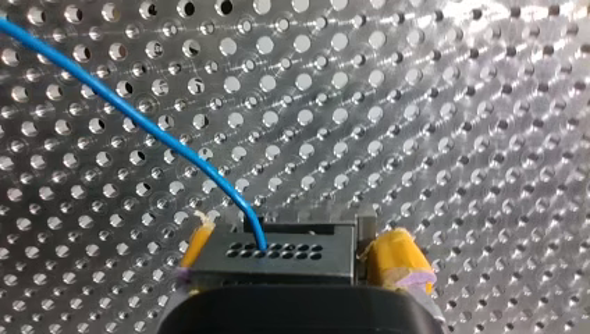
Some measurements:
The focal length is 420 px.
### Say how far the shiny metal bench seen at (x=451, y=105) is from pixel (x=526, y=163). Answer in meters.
0.059 m

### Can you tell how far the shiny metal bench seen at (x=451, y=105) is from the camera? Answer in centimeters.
23.7 cm

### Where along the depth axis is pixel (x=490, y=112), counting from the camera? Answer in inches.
9.4 in

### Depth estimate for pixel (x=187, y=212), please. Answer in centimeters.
26.0 cm

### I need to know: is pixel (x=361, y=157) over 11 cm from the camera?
yes

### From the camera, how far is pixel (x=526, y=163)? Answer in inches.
9.8 in

